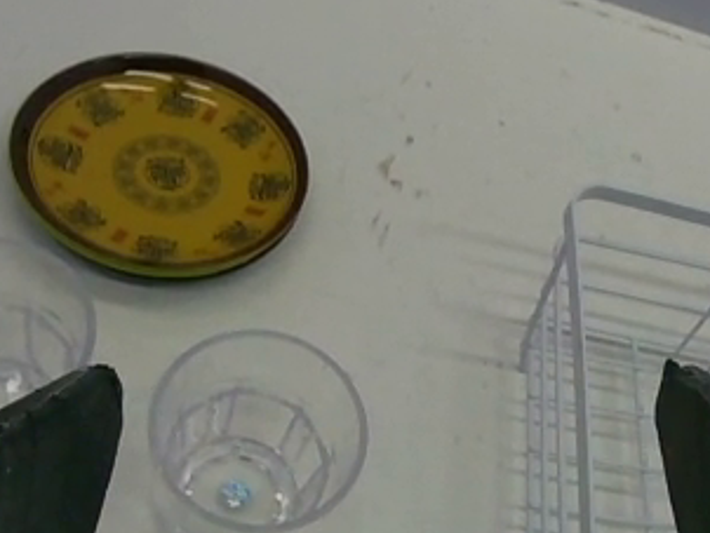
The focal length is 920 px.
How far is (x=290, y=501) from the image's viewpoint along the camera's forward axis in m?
0.429

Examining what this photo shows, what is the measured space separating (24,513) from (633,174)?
545 millimetres

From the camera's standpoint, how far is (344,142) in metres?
0.564

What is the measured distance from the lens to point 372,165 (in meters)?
0.558

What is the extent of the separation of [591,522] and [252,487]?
0.544ft

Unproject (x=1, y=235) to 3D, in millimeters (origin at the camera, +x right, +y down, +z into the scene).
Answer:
(-176, -15, 474)

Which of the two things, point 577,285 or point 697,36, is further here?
point 697,36

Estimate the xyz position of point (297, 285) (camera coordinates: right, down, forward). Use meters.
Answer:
(-0.030, 0.010, 0.498)

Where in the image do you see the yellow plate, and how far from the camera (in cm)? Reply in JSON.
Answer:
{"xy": [161, 167], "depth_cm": 50.4}

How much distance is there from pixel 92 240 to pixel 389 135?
201 millimetres

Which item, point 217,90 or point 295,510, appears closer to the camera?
point 295,510

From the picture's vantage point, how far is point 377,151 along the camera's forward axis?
56.5cm

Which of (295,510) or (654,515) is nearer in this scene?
(295,510)

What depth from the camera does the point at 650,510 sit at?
1.538ft

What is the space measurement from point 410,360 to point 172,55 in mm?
224

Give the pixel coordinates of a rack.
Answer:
[579,501]

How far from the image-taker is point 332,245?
51.9cm

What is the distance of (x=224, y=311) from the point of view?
0.480 metres

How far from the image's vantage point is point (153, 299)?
474 mm
